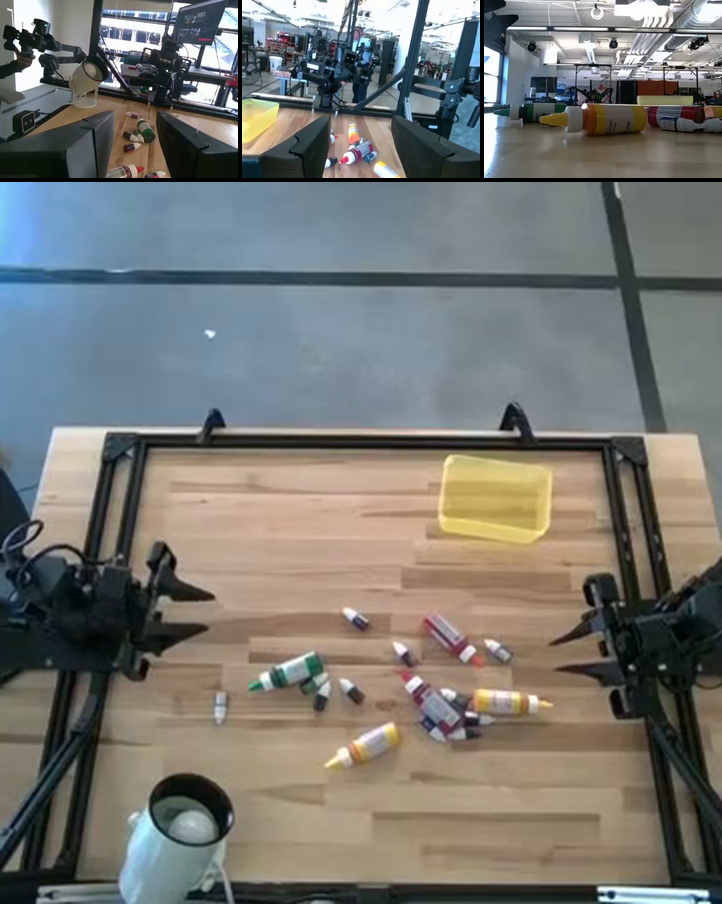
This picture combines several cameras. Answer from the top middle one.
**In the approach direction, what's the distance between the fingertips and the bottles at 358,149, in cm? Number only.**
27.3

